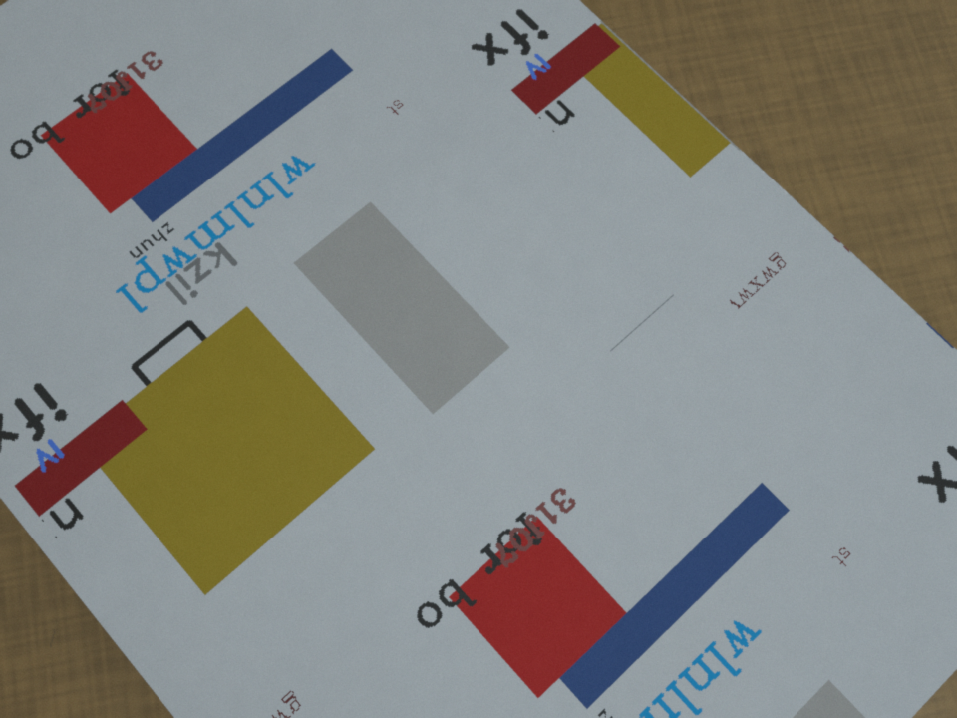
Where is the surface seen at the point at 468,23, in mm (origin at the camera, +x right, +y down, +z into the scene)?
(-2, -79, 260)

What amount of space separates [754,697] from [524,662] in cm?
4.5

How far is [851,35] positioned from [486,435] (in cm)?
14.2

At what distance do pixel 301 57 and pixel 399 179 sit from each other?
0.127ft

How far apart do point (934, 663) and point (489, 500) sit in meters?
0.093

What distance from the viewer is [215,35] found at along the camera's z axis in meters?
0.257

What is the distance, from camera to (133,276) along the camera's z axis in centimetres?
23.9

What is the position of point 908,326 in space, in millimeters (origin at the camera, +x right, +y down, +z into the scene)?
(93, -7, 239)

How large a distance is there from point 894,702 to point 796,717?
20mm

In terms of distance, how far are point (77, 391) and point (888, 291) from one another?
0.574 feet

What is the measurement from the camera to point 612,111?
253 mm

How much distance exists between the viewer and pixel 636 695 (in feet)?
0.704

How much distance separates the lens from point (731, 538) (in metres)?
0.224

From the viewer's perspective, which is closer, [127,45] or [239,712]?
[239,712]

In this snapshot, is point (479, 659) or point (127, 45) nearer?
point (479, 659)

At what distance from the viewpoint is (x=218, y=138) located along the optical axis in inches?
9.81

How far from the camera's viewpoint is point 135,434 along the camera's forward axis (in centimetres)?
22.8

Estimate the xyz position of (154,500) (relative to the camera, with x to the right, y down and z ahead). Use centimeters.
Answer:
(-6.6, 2.9, 22.4)

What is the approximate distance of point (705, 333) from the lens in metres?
0.238

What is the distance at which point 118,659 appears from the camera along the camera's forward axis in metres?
0.228
